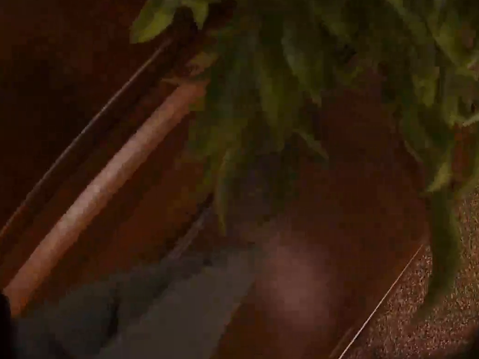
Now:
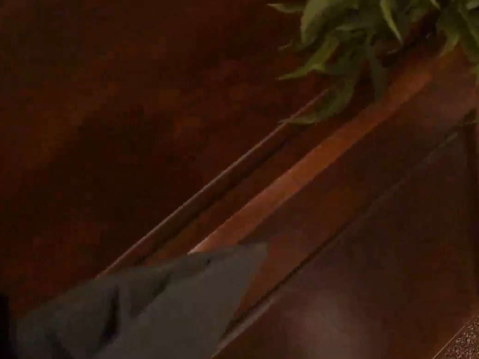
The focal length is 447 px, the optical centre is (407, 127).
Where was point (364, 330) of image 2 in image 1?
[311, 255]
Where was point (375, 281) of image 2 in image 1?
[310, 202]
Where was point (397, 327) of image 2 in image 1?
[346, 251]
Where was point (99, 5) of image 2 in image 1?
out of view
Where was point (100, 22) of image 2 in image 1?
out of view
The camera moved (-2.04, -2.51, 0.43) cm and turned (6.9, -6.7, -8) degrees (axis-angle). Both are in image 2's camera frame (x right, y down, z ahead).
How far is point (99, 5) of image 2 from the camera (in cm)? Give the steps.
Match in image 1: out of view, so can't triangulate
Depth ≈ 27.1 cm
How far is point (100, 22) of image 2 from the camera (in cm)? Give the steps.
Match in image 1: out of view, so can't triangulate
Depth ≈ 26.0 cm
